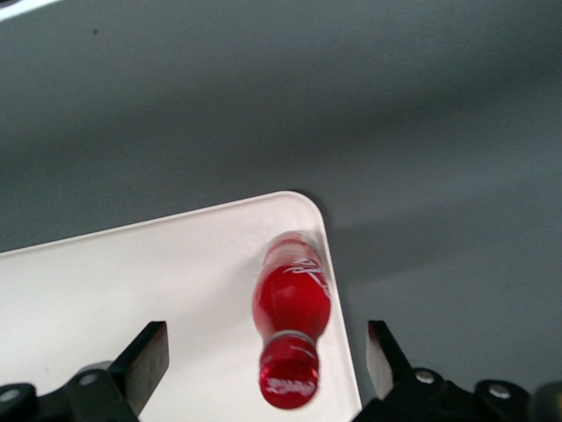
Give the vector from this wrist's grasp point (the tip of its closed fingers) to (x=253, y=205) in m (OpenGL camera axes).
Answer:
(-0.020, 0.059, -0.162)

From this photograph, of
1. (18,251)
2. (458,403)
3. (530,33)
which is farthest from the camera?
(18,251)

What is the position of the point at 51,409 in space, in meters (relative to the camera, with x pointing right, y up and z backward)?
(-0.065, -0.055, -0.093)

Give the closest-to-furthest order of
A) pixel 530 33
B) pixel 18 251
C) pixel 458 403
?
pixel 458 403
pixel 530 33
pixel 18 251

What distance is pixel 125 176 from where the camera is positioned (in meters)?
0.316

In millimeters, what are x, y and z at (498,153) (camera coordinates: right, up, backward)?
(197, 54, -311)

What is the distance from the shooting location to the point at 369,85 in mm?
304

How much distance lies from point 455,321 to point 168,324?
285mm

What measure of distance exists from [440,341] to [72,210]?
1.254 ft

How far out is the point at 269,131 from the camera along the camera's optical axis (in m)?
0.310

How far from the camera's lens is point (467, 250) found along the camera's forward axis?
0.323m

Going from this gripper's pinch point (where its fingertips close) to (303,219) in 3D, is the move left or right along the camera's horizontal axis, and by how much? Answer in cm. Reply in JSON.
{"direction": "right", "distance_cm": 2.7}

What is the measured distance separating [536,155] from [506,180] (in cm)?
3.6

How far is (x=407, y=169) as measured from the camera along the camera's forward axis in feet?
1.027

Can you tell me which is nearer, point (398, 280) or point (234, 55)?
point (234, 55)

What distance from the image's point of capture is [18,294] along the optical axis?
333 mm

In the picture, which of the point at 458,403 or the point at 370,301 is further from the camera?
the point at 370,301

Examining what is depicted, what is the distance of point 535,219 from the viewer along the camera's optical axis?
319 mm

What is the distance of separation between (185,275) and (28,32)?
0.856 ft

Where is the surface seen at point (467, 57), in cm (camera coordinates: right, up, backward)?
(16.3, 13.8, -30.0)

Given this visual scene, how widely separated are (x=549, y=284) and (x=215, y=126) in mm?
355

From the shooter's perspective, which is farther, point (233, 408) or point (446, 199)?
point (233, 408)

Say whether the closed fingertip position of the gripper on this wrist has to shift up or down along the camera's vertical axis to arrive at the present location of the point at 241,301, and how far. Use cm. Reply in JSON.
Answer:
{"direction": "down", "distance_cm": 3.5}

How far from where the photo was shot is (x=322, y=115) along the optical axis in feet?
1.008

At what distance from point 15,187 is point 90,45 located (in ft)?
0.499

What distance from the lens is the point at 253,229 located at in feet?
1.051

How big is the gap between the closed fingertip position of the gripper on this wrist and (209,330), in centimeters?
20.2
